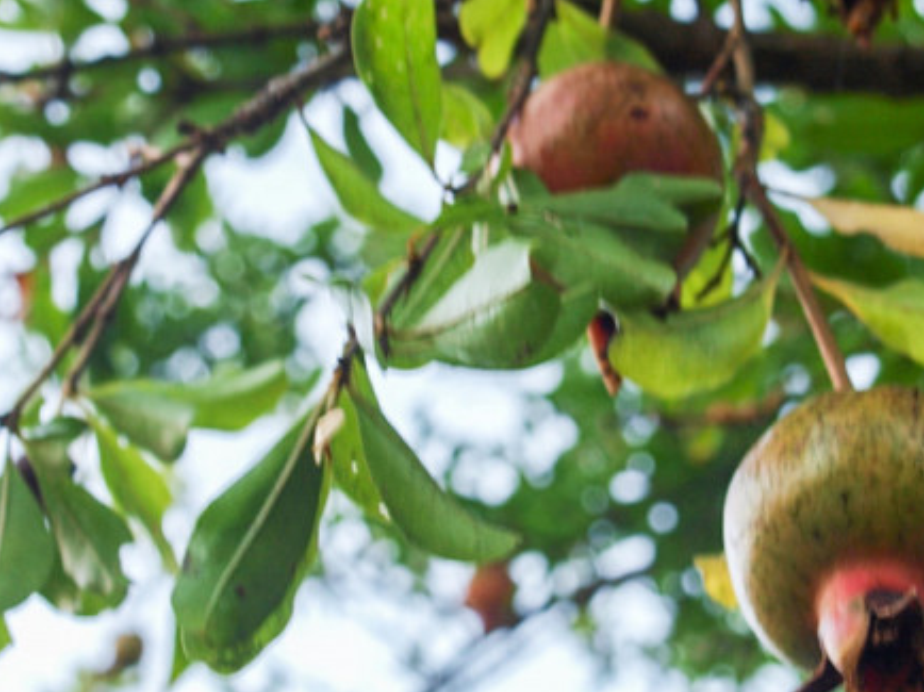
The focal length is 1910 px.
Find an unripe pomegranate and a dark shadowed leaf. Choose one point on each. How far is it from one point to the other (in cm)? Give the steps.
Unripe pomegranate: pixel (876, 552), depth ≈ 35.9 cm
Dark shadowed leaf: pixel (252, 554), depth ≈ 36.2 cm
Difference across the image ≈ 11.8 cm
Depth difference = 36.2 − 35.9 = 0.3 cm
Straight-line distance = √(difference across the image² + depth difference²) = √(11.8² + 0.3²) = 11.8 cm
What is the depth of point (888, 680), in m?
0.36
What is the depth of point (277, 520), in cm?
36.5
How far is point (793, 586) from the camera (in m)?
0.37
